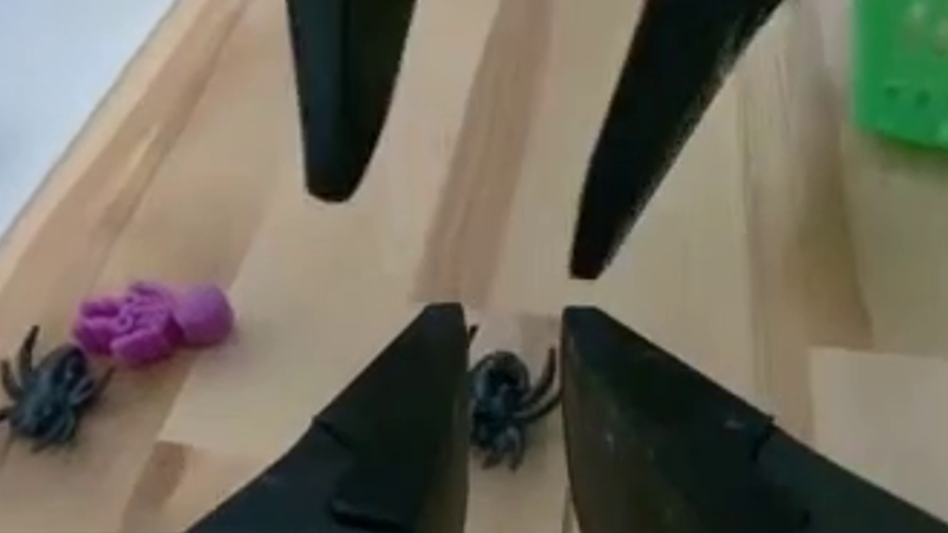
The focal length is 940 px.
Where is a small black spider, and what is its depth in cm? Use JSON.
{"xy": [511, 401], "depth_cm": 19.0}
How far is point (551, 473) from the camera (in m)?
0.18
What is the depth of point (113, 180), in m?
0.26
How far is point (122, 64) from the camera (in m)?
0.29
